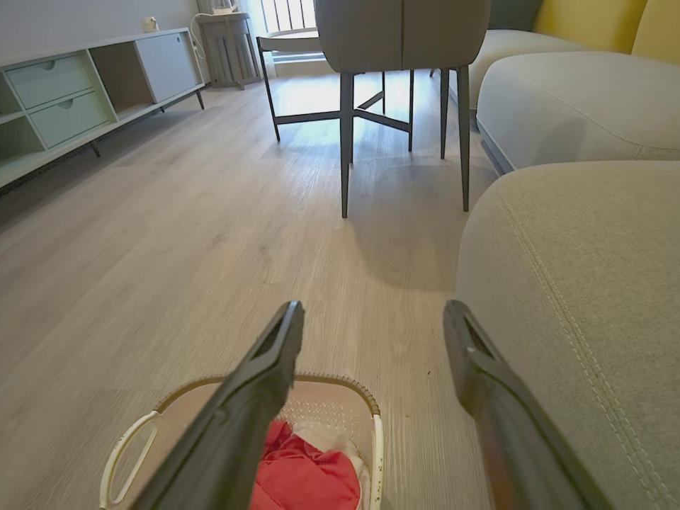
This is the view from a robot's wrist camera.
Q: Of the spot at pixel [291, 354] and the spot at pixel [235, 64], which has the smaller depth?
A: the spot at pixel [291, 354]
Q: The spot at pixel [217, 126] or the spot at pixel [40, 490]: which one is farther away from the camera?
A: the spot at pixel [217, 126]
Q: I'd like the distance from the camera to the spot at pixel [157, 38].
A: around 2.098 m
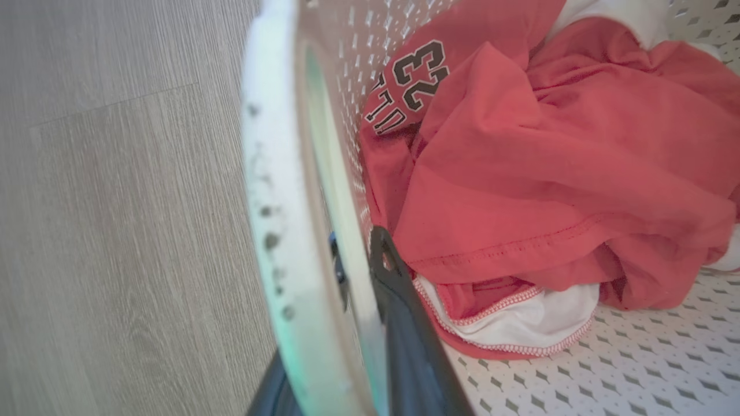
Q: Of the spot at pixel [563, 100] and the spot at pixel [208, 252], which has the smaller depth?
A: the spot at pixel [563, 100]
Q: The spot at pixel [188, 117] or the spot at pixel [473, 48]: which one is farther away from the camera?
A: the spot at pixel [188, 117]
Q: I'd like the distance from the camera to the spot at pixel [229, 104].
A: around 0.284 m
